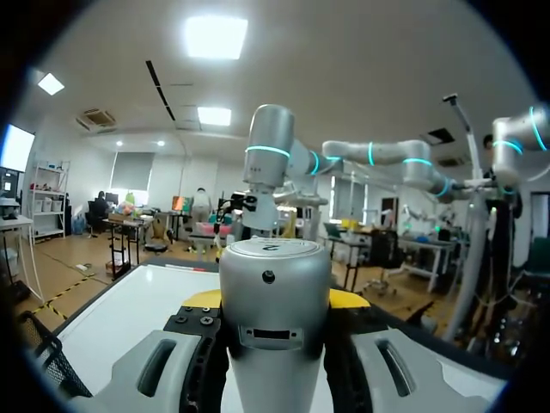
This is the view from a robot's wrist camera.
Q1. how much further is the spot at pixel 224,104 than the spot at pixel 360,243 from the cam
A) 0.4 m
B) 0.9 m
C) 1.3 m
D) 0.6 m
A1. A

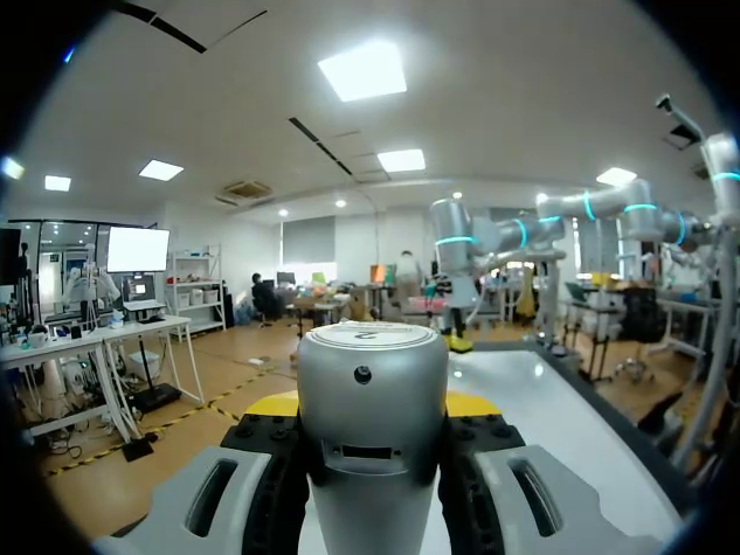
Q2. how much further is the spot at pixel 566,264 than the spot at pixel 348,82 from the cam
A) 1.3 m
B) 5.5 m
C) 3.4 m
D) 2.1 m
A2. D

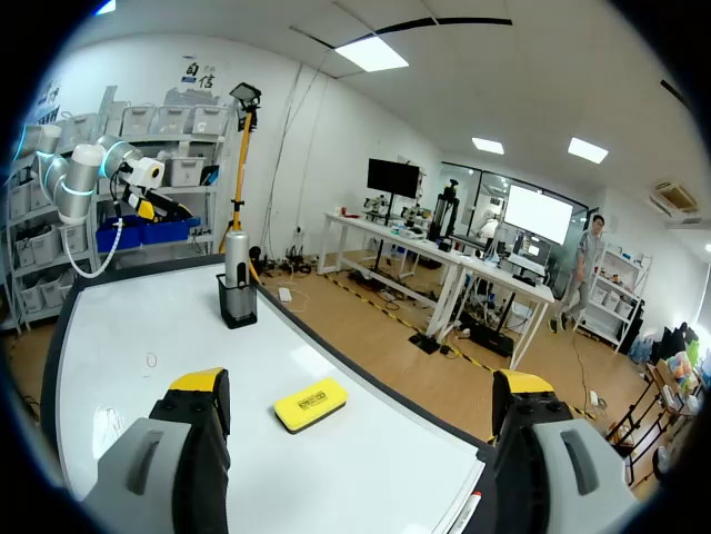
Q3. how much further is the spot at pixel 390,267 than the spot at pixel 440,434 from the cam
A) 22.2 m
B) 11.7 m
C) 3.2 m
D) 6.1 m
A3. C

